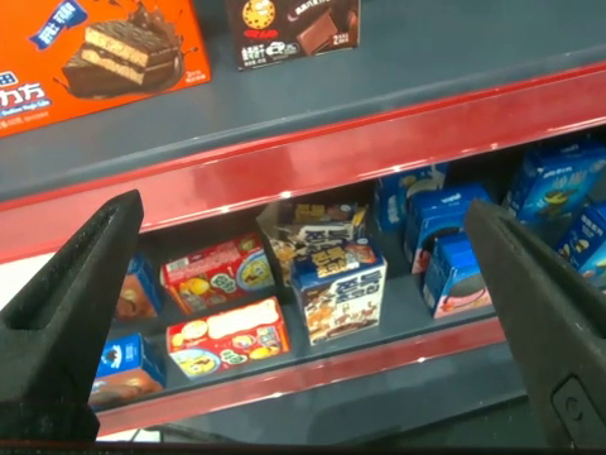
Which of these is closer to the viewer: the spot at pixel (351,268) or the spot at pixel (575,109)? -> the spot at pixel (575,109)
Work out how far the spot at pixel (414,344) is from the camera's viewpoint. -> 0.618 meters
As seen in the photo, which lies farther from the camera: the spot at pixel (92,339) or the spot at pixel (338,211)? -> the spot at pixel (338,211)
Can you tell how far the spot at pixel (77,252) is from the camera? -> 0.092 meters
